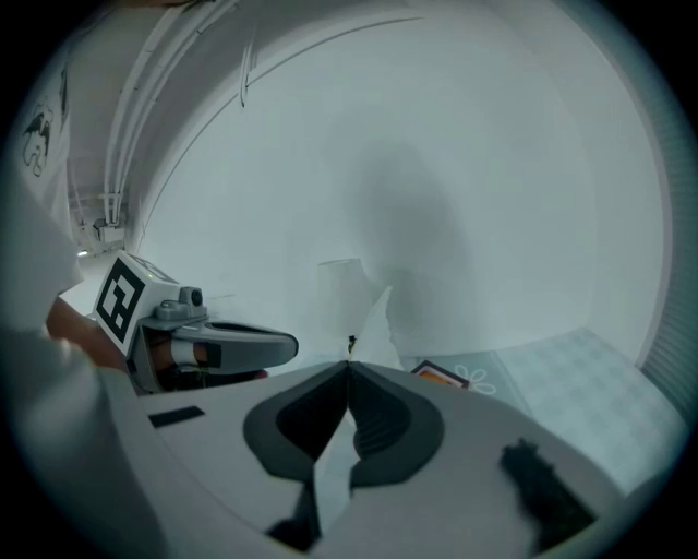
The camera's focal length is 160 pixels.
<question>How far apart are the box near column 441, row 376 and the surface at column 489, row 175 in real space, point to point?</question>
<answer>55.3 cm.</answer>
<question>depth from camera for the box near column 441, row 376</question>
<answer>32.6 cm.</answer>
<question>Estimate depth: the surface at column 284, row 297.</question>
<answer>63.7 cm.</answer>
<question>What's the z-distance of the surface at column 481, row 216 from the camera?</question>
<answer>37.4 cm.</answer>
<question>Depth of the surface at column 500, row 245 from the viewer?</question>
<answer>37.0 cm.</answer>
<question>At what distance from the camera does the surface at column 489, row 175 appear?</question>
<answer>33.9 cm.</answer>
